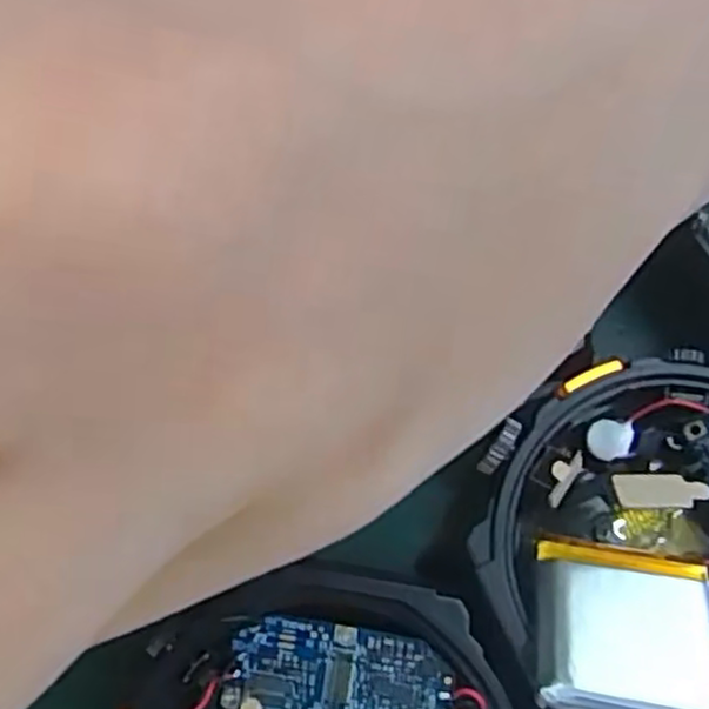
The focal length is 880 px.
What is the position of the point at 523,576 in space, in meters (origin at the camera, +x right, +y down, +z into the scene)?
(0.021, 0.027, 0.107)

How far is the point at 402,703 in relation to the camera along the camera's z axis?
0.339ft

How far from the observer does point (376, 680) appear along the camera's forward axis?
10.4 cm

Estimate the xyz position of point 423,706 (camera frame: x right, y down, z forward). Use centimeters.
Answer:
(0.8, 4.3, 10.3)

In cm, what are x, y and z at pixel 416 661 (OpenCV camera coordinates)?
(0.8, 3.8, 10.4)

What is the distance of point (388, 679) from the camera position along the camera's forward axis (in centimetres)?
10.4

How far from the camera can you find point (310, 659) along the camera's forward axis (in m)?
0.104

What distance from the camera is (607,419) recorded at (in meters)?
0.119

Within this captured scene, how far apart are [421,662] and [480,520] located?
0.019 m

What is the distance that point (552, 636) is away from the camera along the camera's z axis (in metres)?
0.102

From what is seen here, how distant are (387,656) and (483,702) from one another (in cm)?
1.2

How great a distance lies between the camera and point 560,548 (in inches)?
4.41

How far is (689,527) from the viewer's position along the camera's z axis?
0.118m

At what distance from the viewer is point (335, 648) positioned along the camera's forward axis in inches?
4.11
